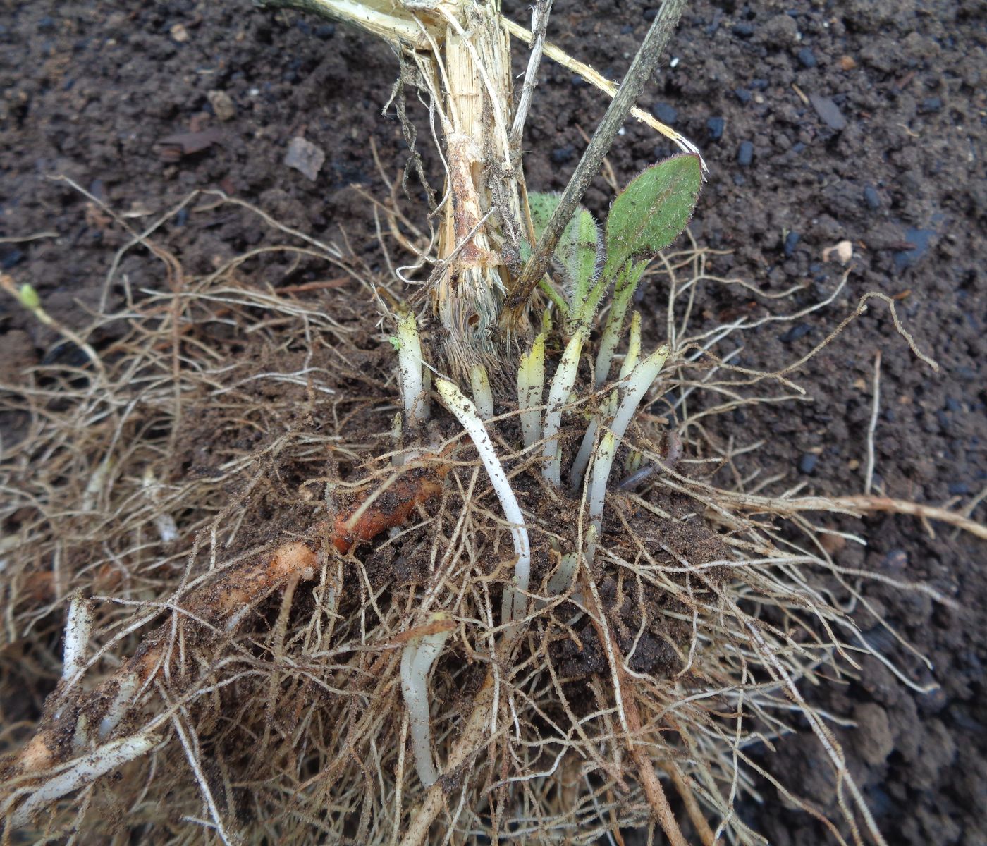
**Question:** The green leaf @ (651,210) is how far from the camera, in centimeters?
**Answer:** 19.5

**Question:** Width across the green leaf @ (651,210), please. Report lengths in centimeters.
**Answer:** 1.8

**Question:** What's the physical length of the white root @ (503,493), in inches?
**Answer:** 2.3

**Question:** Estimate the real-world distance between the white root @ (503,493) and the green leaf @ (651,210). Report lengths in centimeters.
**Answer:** 8.1

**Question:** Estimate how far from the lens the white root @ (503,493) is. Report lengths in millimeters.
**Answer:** 187

